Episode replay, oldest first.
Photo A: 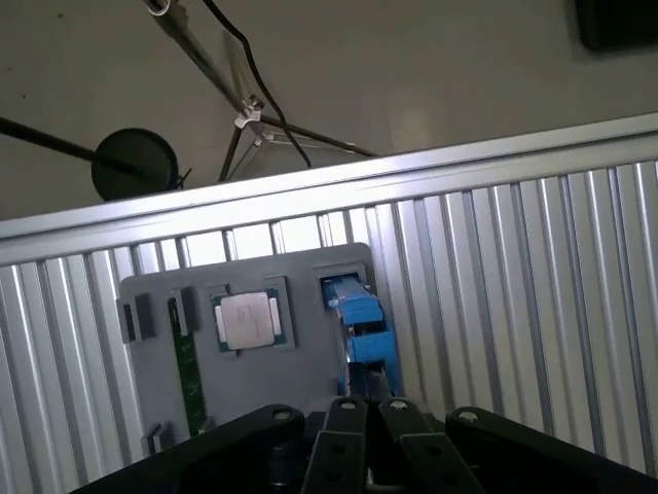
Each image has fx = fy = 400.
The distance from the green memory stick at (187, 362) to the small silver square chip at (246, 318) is 0.058 meters.
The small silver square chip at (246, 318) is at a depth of 0.311 meters.
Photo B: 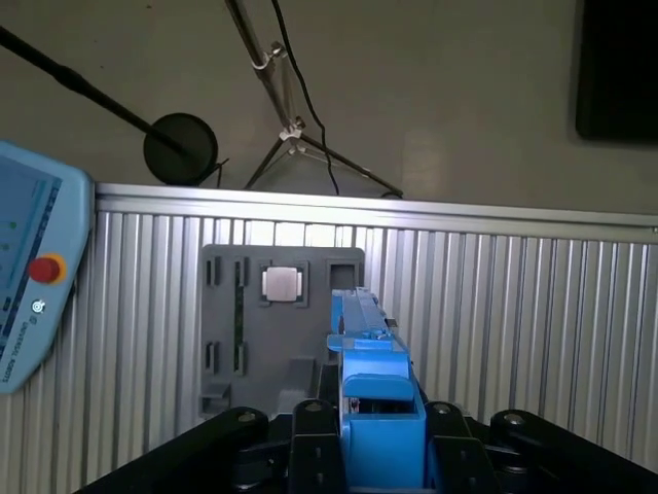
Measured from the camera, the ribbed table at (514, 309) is 0.522 meters away.
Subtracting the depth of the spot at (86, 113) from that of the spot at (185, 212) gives -0.821 meters.
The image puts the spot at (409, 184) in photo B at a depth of 1.326 meters.
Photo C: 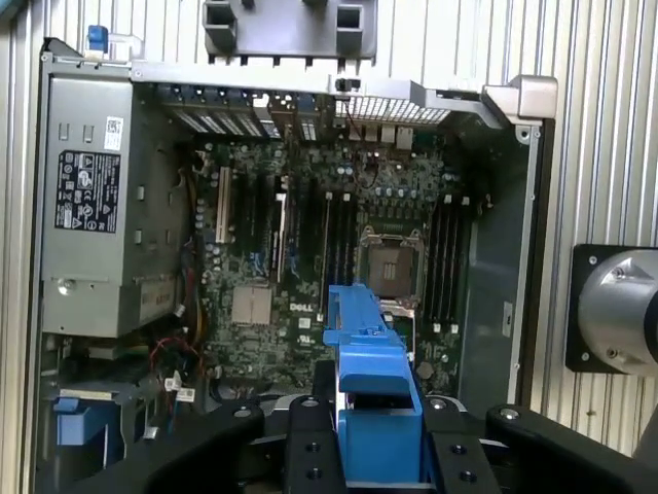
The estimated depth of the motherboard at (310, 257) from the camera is 0.472 meters.
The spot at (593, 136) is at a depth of 0.492 meters.
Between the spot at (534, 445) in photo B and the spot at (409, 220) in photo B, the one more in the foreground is the spot at (534, 445) in photo B.
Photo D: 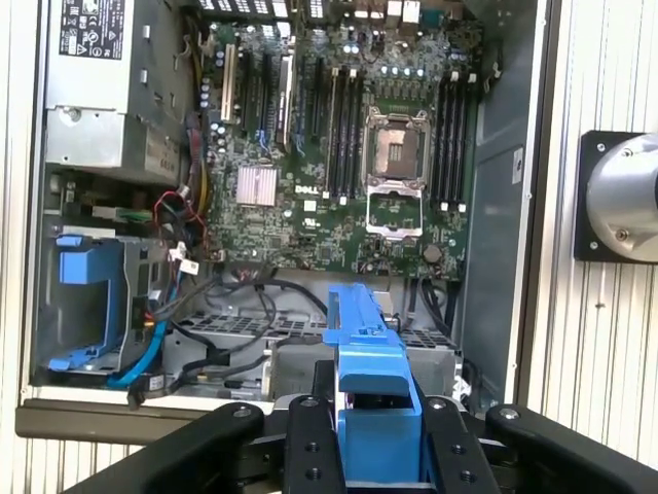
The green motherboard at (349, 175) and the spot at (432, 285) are 0.165 meters apart.
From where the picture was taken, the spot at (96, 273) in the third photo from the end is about 0.520 meters away.
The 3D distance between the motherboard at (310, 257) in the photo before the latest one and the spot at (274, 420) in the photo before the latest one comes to 0.368 meters.
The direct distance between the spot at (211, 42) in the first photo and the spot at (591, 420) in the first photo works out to 1.201 meters.
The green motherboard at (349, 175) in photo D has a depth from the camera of 0.468 meters.
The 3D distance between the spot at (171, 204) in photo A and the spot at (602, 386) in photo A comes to 0.389 meters.
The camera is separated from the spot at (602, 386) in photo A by 0.334 meters.
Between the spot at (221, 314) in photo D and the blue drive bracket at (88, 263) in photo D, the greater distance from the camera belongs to the spot at (221, 314) in photo D.
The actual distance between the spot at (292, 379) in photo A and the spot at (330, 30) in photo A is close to 1.069 meters.
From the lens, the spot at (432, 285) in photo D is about 0.487 meters away.
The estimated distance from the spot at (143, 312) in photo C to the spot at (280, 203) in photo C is 0.166 meters.
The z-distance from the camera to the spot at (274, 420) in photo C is 0.105 meters.
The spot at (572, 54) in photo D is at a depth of 0.489 meters.
